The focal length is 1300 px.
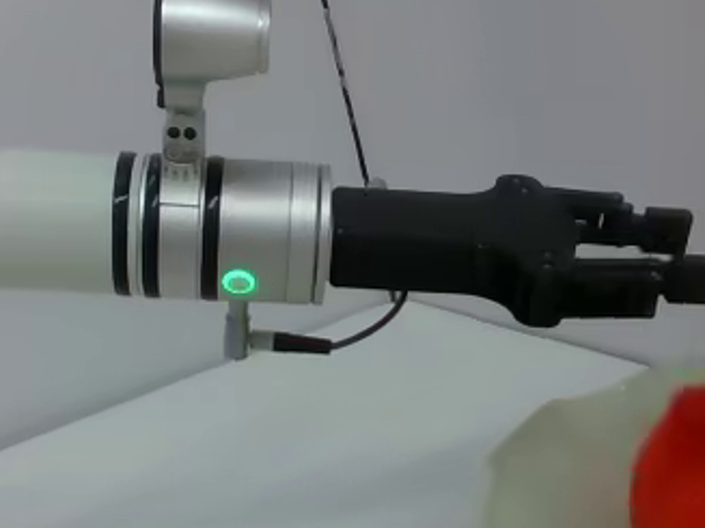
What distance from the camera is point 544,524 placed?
550mm

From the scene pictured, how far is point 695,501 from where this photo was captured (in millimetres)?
515

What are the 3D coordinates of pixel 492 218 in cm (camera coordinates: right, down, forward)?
(5.3, -1.7, 49.8)

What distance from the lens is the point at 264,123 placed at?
967 millimetres

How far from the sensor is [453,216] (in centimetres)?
49.7

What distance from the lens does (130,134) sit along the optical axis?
3.034 feet

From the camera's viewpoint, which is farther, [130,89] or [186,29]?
[130,89]

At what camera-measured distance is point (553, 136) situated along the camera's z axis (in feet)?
2.592

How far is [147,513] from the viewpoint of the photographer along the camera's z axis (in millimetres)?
734

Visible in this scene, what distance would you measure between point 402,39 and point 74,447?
13.97 inches

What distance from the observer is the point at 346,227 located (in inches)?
19.18

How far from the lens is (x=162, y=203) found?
475mm

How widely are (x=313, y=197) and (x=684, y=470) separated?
18.4 cm

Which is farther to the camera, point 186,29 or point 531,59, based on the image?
point 531,59

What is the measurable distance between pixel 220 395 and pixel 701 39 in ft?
1.343

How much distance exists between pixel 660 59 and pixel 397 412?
0.849 ft

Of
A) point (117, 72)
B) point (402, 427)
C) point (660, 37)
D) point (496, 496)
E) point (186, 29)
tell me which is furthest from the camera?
point (117, 72)

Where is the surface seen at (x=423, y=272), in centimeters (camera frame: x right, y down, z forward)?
(2.7, 0.3, 49.6)

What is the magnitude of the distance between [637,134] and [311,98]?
1.049ft

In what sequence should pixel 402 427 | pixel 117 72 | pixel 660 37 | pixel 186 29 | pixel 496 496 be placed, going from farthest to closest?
pixel 117 72 → pixel 402 427 → pixel 660 37 → pixel 496 496 → pixel 186 29

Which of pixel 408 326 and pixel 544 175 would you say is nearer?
pixel 544 175

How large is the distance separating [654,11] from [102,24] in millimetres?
395

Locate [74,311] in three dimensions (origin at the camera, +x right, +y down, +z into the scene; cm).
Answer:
(-19.9, 3.4, 92.6)
